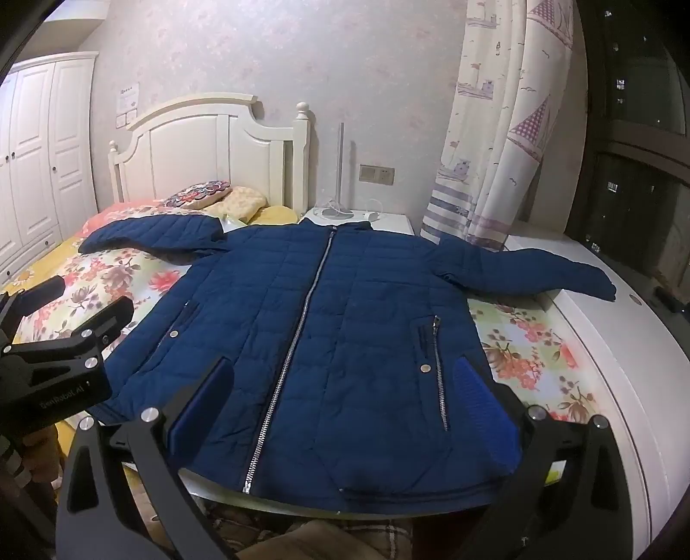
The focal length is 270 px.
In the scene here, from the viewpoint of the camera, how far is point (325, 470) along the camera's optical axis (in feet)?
0.629

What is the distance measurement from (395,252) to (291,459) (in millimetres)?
466

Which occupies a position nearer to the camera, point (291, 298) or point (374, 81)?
point (291, 298)

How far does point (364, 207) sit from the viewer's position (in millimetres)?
1370

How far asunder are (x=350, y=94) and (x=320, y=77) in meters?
0.184

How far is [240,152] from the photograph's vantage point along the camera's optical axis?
122.2 centimetres

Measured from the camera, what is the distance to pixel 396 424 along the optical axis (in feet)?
0.786

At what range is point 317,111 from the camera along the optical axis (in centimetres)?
112.3

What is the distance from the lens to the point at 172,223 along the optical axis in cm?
55.4

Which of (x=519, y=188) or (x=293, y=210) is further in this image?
(x=293, y=210)

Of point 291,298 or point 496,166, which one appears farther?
point 496,166

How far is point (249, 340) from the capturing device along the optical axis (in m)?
0.329

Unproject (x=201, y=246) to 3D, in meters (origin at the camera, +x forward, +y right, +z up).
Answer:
(0.529, -0.317, 0.084)

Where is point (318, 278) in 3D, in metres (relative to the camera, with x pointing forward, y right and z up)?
(0.473, -0.046, 0.009)

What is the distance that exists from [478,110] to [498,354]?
3.073 ft

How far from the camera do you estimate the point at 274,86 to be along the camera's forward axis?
1.057 meters

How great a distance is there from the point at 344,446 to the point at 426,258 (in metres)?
0.416

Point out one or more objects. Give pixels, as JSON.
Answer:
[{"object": "white desk", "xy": [604, 345]}]
